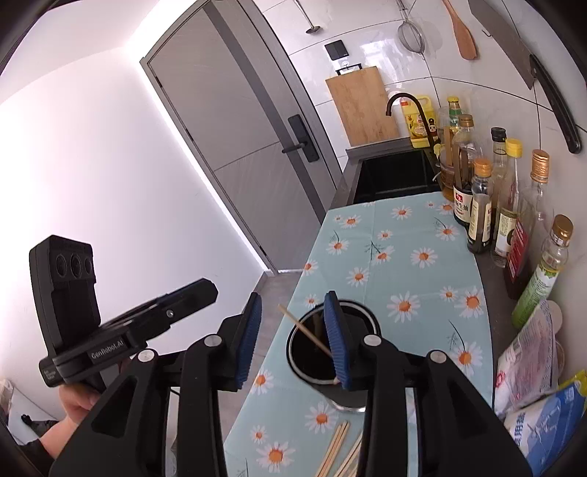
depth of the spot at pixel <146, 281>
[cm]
About 115.0 cm.
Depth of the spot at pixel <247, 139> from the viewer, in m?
About 1.235 m.
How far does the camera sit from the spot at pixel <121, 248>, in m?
About 1.026 m.
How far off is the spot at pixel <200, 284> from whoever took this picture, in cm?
About 15.3 cm.
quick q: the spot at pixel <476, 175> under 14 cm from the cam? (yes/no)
No.
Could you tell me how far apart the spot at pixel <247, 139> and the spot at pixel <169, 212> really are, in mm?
About 692 mm.
